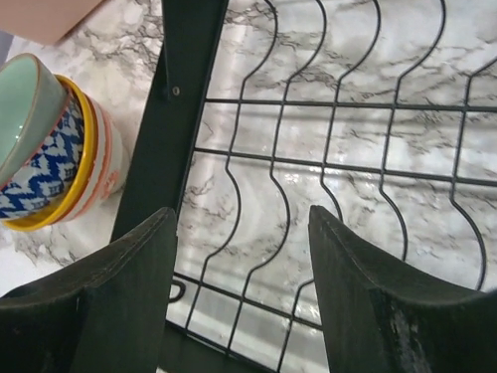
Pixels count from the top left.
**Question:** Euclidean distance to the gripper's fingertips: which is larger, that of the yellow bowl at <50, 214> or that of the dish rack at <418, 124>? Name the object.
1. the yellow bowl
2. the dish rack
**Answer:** 1

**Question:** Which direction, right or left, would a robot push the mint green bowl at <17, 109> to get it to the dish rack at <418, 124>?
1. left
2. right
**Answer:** 2

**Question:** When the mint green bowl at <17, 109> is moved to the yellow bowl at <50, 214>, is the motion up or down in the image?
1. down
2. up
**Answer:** 1

